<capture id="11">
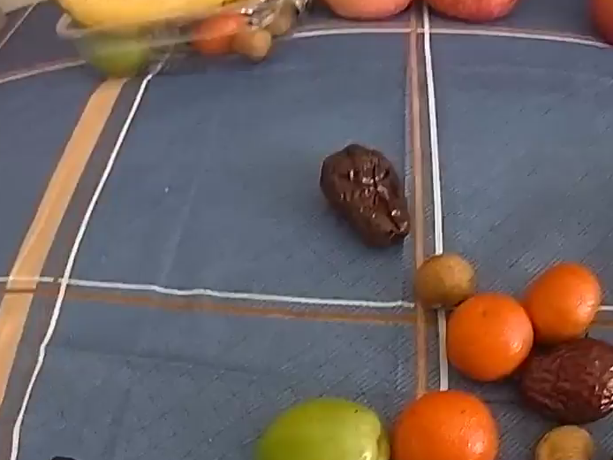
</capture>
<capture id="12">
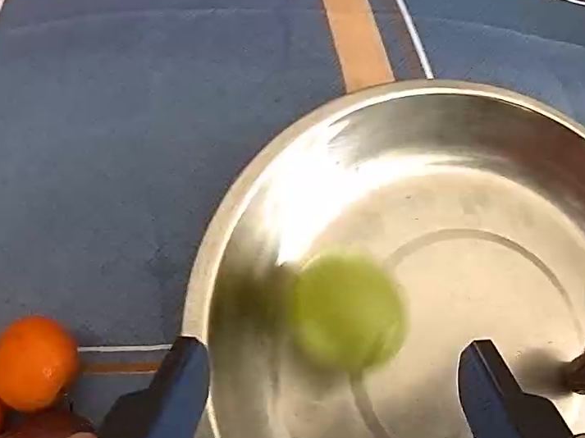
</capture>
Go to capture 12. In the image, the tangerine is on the left.
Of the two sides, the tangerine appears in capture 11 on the right.
